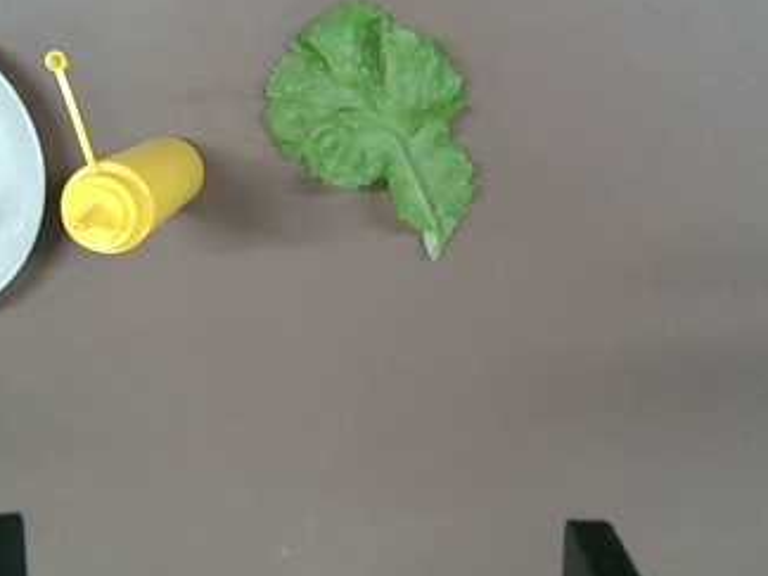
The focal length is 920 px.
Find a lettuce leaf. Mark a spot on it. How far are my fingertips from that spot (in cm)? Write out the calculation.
Where the fingertips would meet: pixel (303, 541), depth ≈ 16.4 cm
Lettuce leaf: pixel (366, 96), depth ≈ 57.5 cm
Forward = object depth - fingertip depth = 57.5 - 16.4 = 41.1 cm
Right of the fingertips ≈ 1.2 cm
Down from the fingertips ≈ -13.0 cm
Total distance = √(forward² + right² + down²) = √(41.1² + 1.2² + (-13.0)²) = 43.1 cm
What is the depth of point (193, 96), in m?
0.59
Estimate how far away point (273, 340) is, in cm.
62.0
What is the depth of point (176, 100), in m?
0.59
